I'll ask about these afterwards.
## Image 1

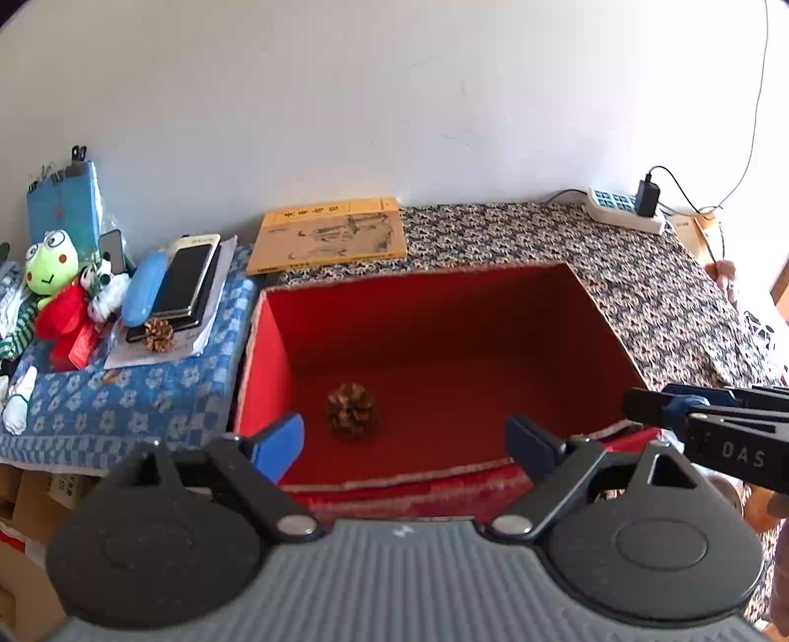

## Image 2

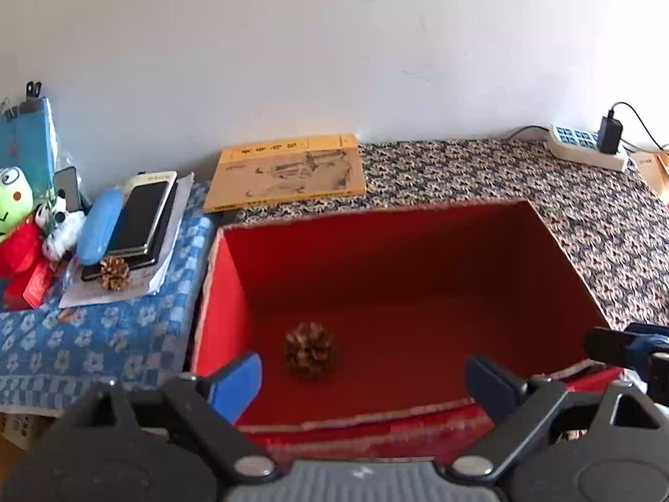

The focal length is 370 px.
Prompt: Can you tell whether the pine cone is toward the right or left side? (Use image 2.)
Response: left

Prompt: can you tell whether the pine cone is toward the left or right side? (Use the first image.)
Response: left

